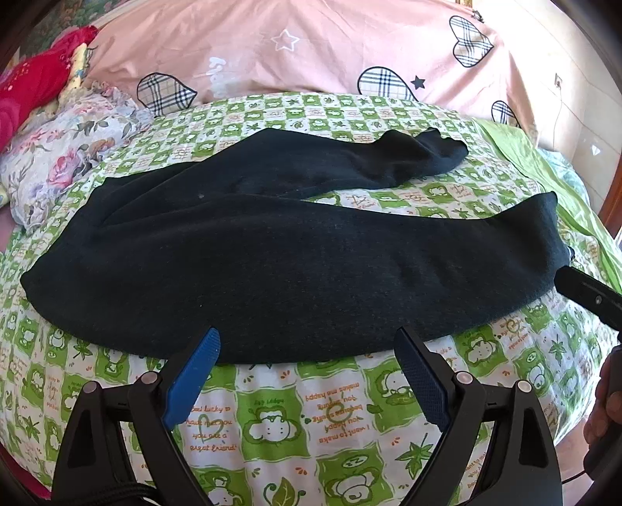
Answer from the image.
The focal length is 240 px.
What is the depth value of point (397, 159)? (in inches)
12.6

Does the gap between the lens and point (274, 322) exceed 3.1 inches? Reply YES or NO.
YES

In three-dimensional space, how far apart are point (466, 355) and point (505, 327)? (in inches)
2.0

